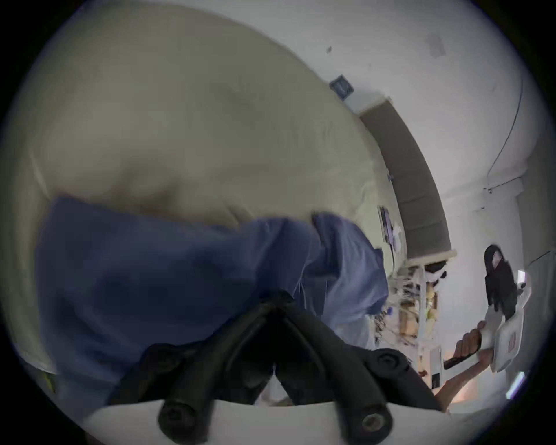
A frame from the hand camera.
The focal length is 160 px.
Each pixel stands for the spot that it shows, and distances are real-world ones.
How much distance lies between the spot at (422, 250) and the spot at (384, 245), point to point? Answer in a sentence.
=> Going straight from the spot at (422, 250) to the spot at (384, 245) covers 0.44 m.
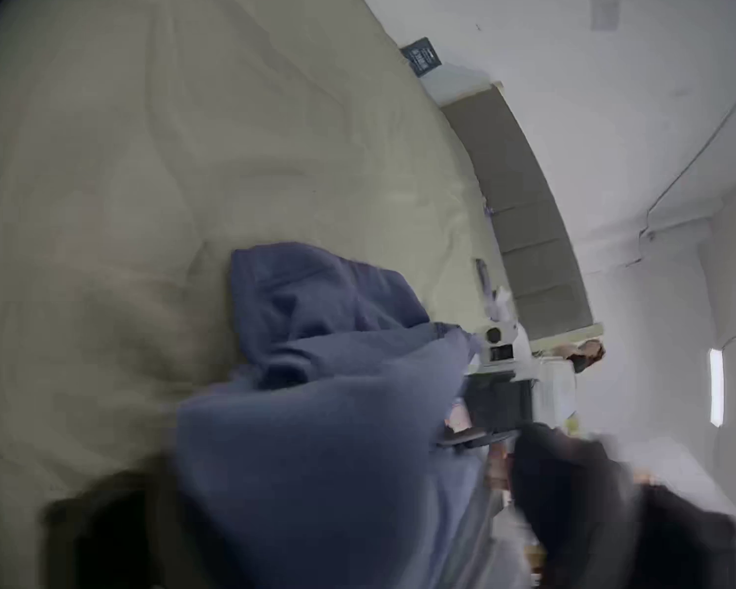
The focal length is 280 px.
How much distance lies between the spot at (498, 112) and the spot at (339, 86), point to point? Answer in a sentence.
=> Going straight from the spot at (498, 112) to the spot at (339, 86) covers 1.10 m.
